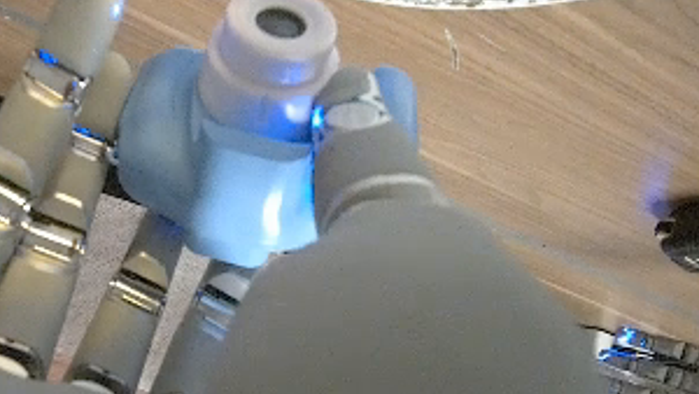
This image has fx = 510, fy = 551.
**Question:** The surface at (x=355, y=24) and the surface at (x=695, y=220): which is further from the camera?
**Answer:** The surface at (x=695, y=220) is deeper.

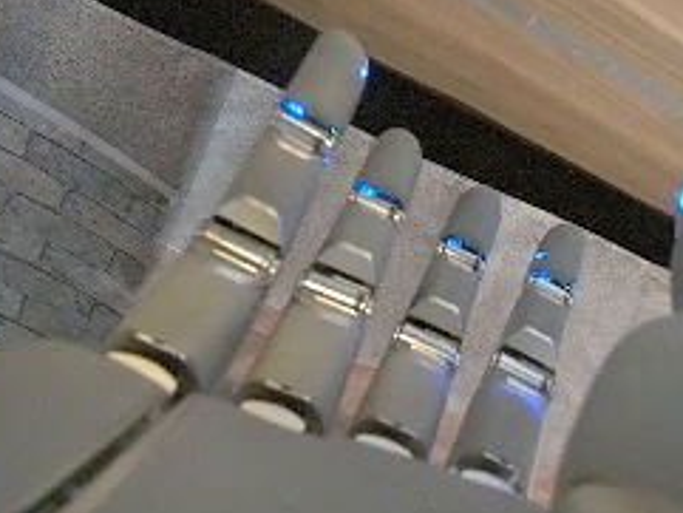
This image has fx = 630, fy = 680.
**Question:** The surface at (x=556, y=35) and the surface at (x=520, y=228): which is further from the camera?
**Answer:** The surface at (x=520, y=228) is deeper.

